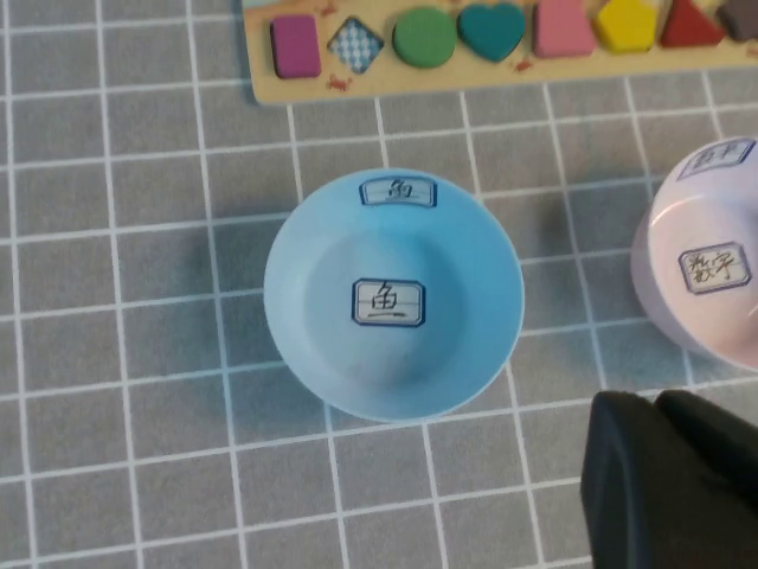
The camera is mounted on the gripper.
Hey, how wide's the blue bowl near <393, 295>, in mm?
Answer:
Around 133 millimeters, I'd say.
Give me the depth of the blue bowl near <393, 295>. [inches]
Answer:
Its depth is about 15.7 inches.
